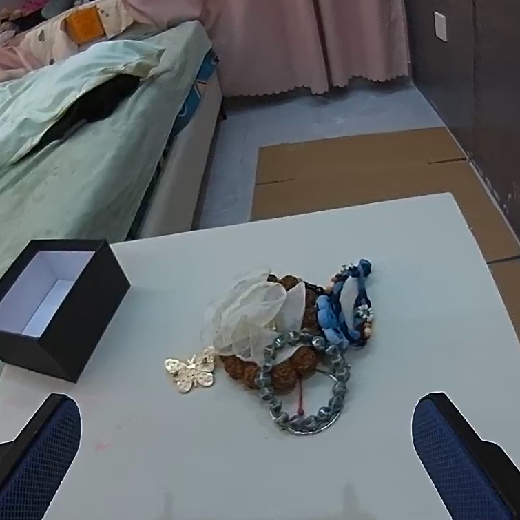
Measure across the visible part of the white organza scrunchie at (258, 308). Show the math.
Real size ≈ 6.3 cm
Edges: (215, 347), (286, 290)
Apparent size = √((286 − 215)² + (347 − 290)²) = 91 px
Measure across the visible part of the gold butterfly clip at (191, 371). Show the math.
Real size ≈ 3.3 cm
Edges: (172, 378), (214, 365)
Apparent size = √((214 − 172)² + (378 − 365)²) = 44 px
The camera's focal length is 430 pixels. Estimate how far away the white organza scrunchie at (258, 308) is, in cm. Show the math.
Depth = focal length × real size ÷ apparent size = 430 × 6.3 ÷ 91 = 29.8 cm
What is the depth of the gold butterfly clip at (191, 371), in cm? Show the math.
Depth = focal length × real size ÷ apparent size = 430 × 3.3 ÷ 44 = 32.2 cm
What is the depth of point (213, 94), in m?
1.44
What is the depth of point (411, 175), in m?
1.14
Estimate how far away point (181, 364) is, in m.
0.31
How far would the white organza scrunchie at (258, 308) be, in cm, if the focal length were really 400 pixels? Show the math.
Depth = focal length × real size ÷ apparent size = 400 × 6.3 ÷ 91 = 27.7 cm
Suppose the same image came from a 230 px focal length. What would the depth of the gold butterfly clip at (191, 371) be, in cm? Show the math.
Depth = focal length × real size ÷ apparent size = 230 × 3.3 ÷ 44 = 17.2 cm
